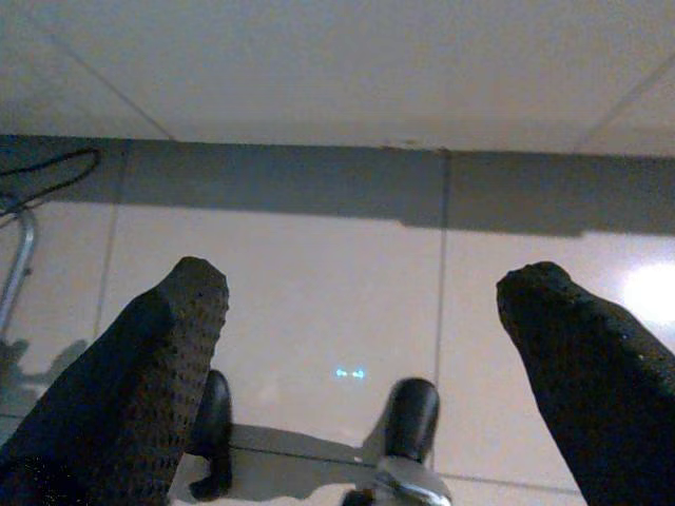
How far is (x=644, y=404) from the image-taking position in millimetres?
60

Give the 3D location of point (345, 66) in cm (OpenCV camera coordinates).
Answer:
(1.0, -17.9, 41.8)

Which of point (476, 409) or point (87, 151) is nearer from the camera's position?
point (476, 409)

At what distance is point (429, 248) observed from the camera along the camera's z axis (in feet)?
2.208

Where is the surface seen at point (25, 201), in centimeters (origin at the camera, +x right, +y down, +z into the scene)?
(-56.6, -8.4, 77.2)

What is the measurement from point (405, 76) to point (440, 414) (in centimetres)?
48.0

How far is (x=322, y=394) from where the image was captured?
0.663m

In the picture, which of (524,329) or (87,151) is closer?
(524,329)

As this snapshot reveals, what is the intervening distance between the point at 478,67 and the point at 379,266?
1.155ft

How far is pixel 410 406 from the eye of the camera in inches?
24.03

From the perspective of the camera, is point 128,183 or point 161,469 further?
point 128,183

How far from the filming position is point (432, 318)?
65.5 cm

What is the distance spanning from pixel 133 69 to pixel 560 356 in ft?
1.690

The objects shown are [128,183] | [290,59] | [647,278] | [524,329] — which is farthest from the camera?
[128,183]

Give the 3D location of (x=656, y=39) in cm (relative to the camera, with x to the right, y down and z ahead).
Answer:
(26.1, -16.9, 34.0)

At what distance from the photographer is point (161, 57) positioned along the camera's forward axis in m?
0.436

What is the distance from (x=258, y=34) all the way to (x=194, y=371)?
1.213ft

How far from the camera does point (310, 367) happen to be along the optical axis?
0.672 m

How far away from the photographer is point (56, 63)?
0.471 metres

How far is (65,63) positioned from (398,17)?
0.374m

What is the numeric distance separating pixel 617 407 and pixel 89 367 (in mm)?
82

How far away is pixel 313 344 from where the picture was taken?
0.677 m

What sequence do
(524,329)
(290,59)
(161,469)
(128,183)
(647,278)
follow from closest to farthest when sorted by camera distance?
(161,469)
(524,329)
(290,59)
(647,278)
(128,183)
